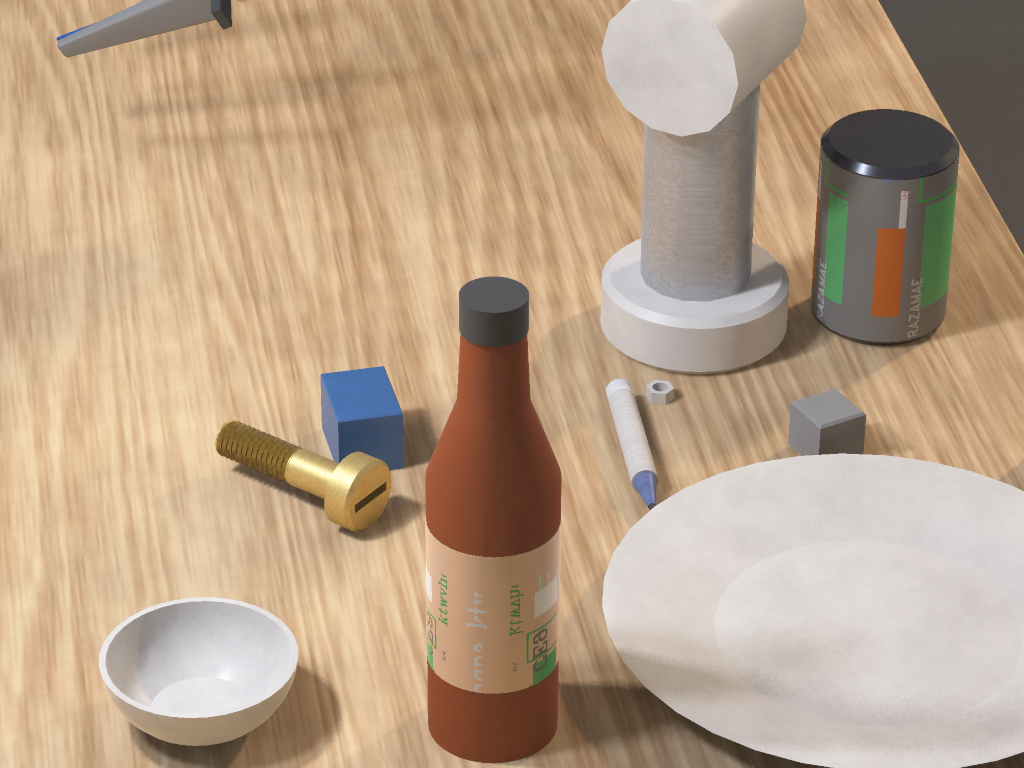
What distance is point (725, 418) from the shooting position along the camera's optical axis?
71.29 inches

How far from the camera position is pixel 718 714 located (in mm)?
1574

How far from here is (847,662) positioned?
1627 millimetres

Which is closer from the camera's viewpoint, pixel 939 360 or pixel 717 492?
pixel 717 492

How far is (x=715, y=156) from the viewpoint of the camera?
1.795 m

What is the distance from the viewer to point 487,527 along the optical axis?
1.499 metres

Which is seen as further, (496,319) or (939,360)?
(939,360)

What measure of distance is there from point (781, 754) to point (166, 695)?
28.8cm

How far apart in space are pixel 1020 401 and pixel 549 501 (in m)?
0.410

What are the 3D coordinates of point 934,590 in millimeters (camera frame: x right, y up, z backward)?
(205, -100, -1676)

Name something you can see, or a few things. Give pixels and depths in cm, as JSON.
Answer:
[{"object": "block", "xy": [362, 415], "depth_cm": 174.9}, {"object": "can", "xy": [884, 226], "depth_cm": 182.7}]

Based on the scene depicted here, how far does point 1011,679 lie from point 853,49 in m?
0.653

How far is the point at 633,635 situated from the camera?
162.3 cm

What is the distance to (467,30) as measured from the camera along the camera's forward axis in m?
2.187

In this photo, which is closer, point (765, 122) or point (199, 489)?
point (199, 489)

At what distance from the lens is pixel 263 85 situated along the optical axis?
2.123 metres

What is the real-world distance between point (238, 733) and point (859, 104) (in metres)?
0.720

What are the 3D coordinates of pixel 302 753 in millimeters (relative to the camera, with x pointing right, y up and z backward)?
(-96, -169, -1574)
